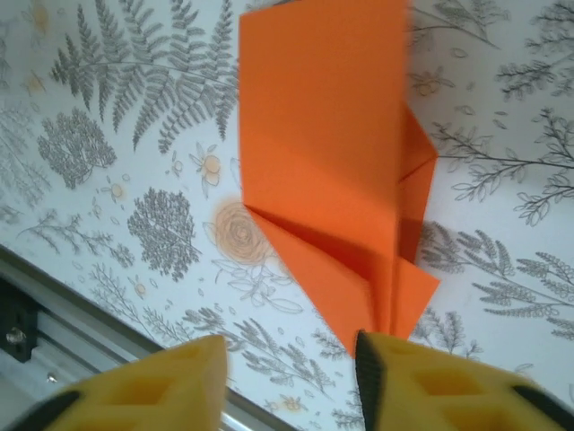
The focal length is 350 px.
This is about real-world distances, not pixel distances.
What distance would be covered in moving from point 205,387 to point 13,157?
0.296 meters

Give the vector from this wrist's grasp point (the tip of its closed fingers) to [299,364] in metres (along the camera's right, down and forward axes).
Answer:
(0.005, 0.056, 0.122)

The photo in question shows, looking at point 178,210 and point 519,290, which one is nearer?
point 519,290

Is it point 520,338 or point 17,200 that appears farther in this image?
point 17,200

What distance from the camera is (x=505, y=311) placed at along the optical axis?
163 mm

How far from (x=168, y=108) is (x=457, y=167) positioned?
0.161 metres

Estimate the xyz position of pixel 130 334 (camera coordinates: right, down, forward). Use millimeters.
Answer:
(-124, 93, 271)

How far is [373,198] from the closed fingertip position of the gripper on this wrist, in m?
0.077

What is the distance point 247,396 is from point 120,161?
0.180m

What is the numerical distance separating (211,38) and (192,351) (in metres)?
0.165

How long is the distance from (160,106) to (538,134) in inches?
7.58

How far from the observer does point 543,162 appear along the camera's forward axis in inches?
5.63

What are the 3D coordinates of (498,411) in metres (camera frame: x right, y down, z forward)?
(0.034, 0.032, 0.057)

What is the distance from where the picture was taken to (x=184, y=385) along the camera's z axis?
64 mm

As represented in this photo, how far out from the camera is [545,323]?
6.20 inches

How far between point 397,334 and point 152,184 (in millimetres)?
170

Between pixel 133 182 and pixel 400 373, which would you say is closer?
pixel 400 373

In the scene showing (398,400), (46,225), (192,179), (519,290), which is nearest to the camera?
(398,400)

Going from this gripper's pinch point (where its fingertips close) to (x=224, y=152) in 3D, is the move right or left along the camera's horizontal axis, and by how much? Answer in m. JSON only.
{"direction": "left", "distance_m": 0.038}

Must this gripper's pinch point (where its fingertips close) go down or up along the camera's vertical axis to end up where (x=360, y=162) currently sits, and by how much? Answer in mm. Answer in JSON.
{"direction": "up", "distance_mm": 58}

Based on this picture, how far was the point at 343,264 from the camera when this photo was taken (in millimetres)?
165

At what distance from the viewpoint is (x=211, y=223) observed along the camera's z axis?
21.4 cm

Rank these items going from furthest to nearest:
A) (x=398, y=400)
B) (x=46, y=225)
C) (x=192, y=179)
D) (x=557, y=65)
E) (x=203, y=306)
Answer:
(x=46, y=225) → (x=203, y=306) → (x=192, y=179) → (x=557, y=65) → (x=398, y=400)

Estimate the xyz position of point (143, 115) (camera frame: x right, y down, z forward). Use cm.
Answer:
(-9.0, -6.1, 21.4)

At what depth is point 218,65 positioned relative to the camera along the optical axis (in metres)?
0.187

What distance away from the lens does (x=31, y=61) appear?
0.239 meters

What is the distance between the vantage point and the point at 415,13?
0.482 feet
